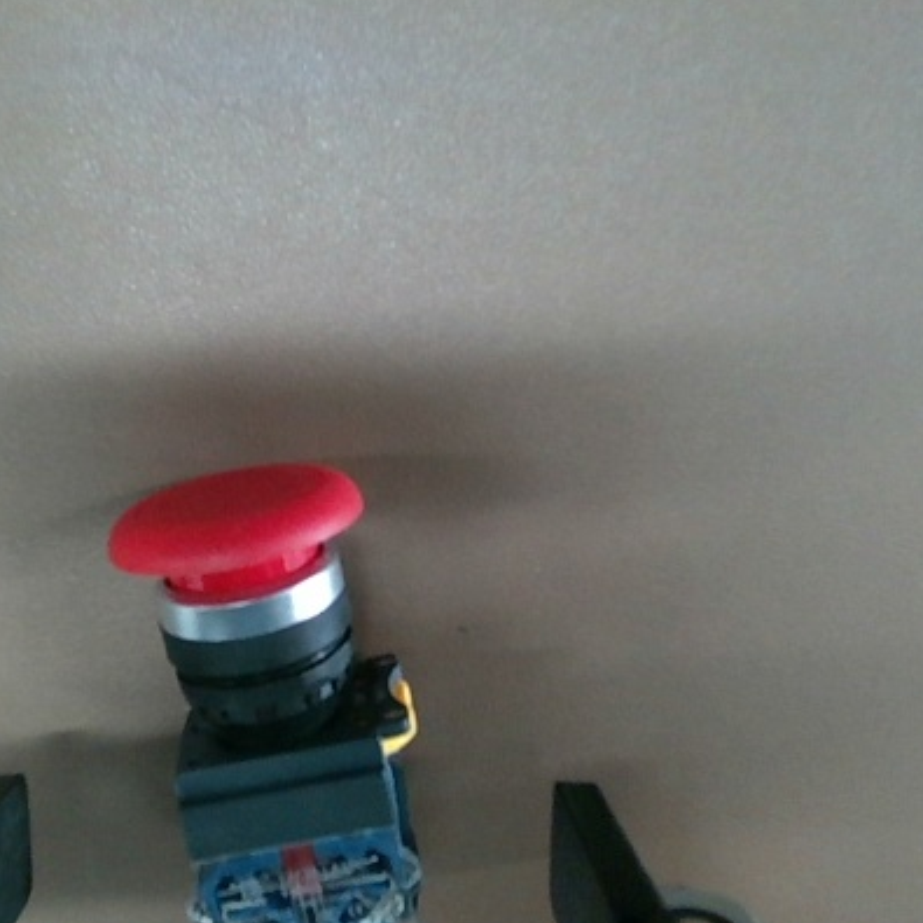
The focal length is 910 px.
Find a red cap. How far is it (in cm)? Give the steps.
Pixel: (230, 536)
Edges: (113, 559), (360, 510)
Apparent size = sqrt((360 - 113)**2 + (559 - 510)**2) = 252 px
Actual size ~ 3.7 cm
Distance from the camera = focal length * actual size / apparent size = 910 * 3.7 / 252 = 13.4 cm
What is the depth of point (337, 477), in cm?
14.4
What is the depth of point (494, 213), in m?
0.148
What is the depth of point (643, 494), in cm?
15.8
